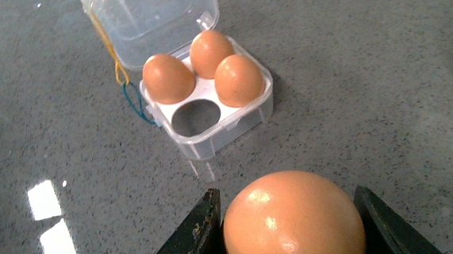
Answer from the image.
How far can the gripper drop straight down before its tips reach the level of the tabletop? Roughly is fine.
About 14 centimetres.

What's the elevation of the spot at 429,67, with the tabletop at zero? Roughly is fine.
About 0 centimetres.

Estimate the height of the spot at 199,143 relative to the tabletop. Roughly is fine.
About 3 centimetres.

